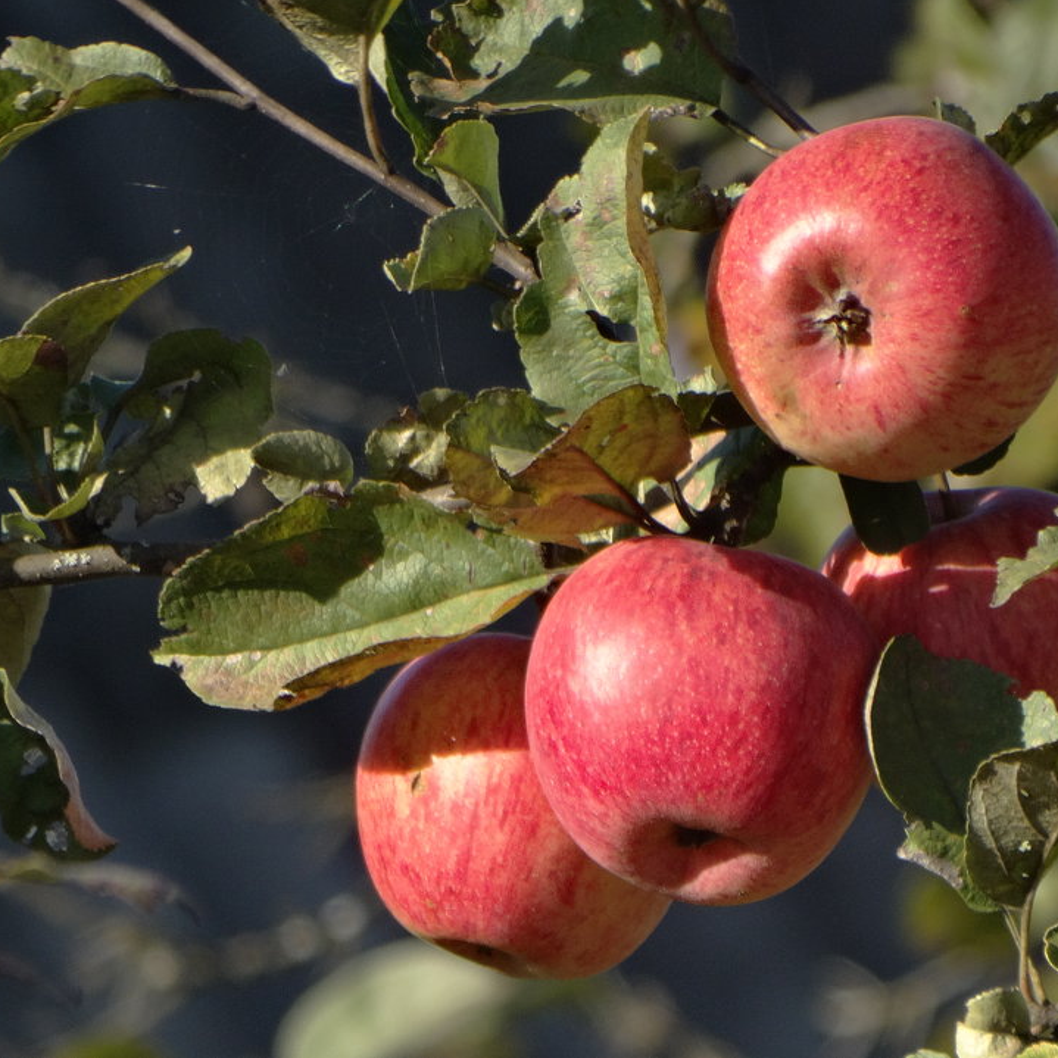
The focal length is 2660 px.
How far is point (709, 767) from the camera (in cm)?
51.2
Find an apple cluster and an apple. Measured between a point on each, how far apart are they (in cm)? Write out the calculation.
Apple cluster: at (760, 640), depth: about 51.2 cm
Apple: at (699, 714), depth: about 51.2 cm
Offset in the image plane: about 1.8 cm
Depth offset = 51.2 - 51.2 = 0.0 cm
Straight-line distance = sqrt(offset in the image plane^2 + depth offset^2) = sqrt(1.8^2 + 0.0^2) = 1.8 cm
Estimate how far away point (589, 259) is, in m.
0.510
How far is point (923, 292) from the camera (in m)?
0.505
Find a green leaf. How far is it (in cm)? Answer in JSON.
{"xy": [334, 596], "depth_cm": 53.0}
